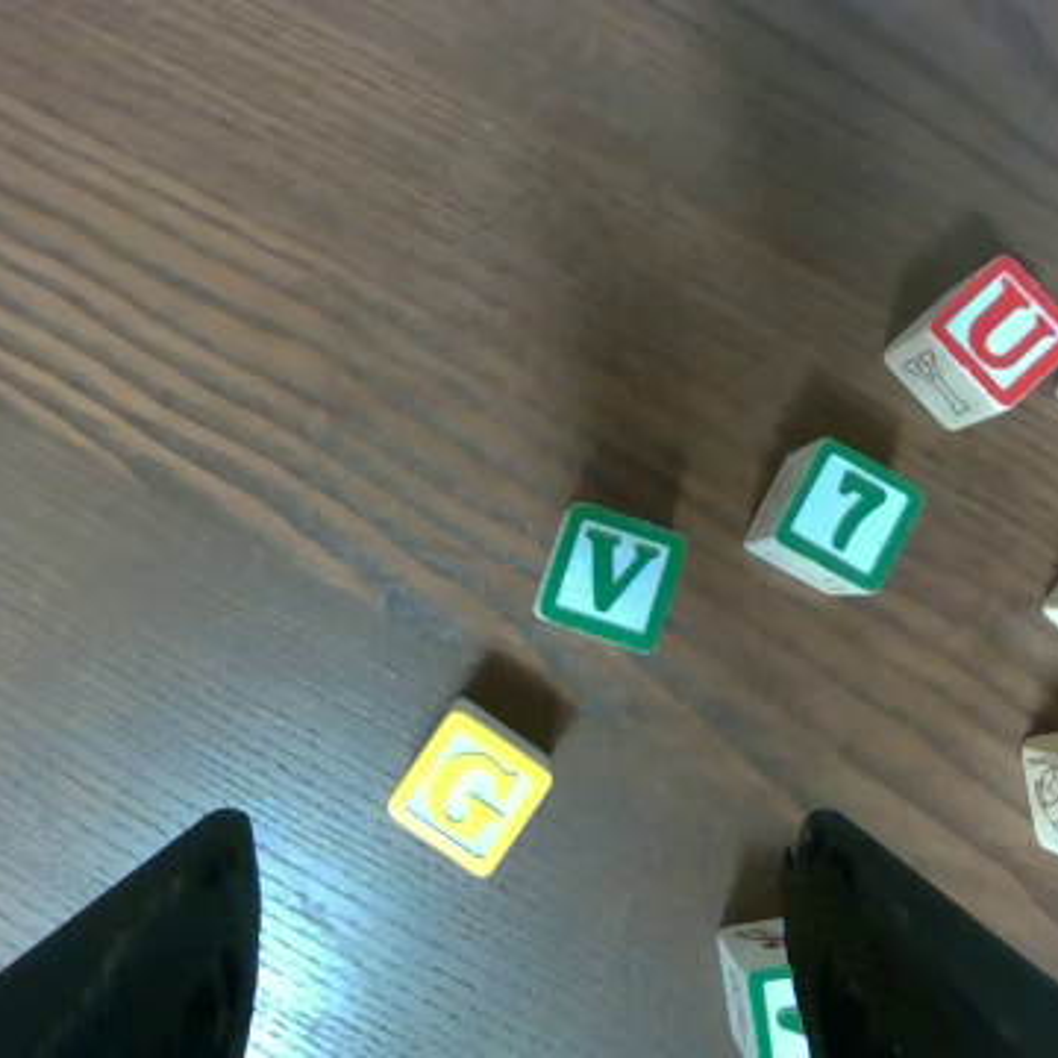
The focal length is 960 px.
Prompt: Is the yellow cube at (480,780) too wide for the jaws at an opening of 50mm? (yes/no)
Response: No

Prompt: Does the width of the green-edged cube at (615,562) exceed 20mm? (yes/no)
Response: Yes

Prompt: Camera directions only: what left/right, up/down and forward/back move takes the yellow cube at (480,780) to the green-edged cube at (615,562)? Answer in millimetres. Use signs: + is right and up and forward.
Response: +33, +52, +5

